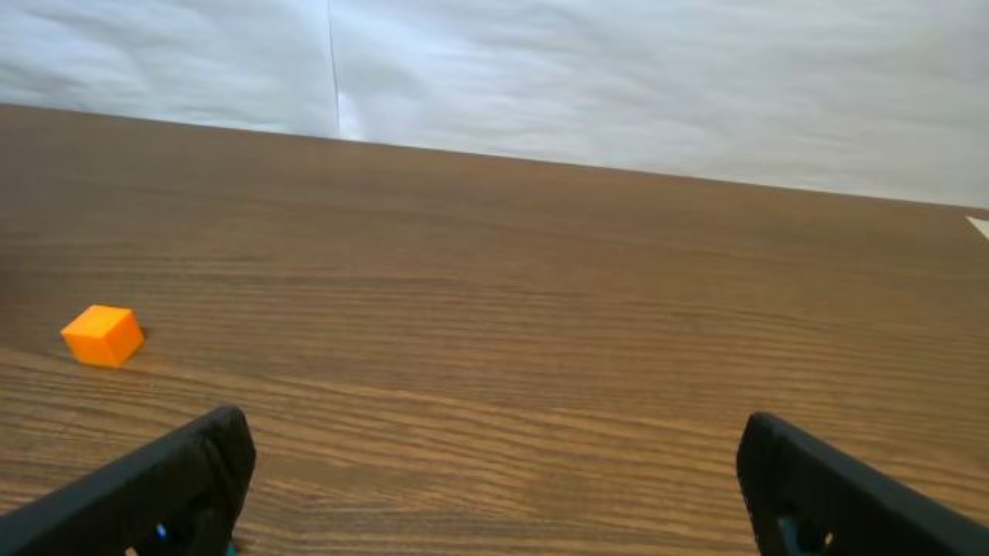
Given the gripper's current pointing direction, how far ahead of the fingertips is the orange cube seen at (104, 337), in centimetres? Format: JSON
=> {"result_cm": 17.2}
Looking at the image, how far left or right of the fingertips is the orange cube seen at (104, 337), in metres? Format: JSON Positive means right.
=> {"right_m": -0.236}
